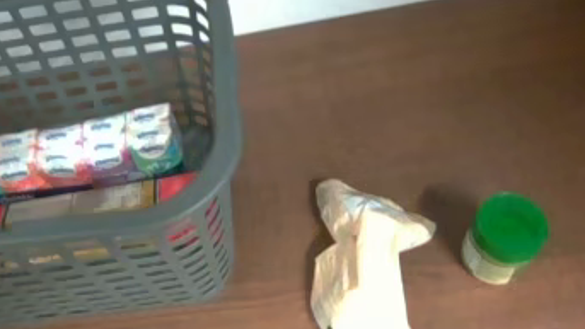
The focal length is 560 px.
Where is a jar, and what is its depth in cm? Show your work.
Location: (509, 230)
Endpoints: (484, 280), (526, 197)
Span in pixels = sqrt((526 - 484)^2 + (280 - 197)^2) = 93 px
Real span ≈ 9.4 cm
Depth = focal length * real span / span in pixels = 560 * 9.4 / 93 = 56.6 cm
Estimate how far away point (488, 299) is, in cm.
57.2
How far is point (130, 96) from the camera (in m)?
0.658
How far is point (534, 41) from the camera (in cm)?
75.6
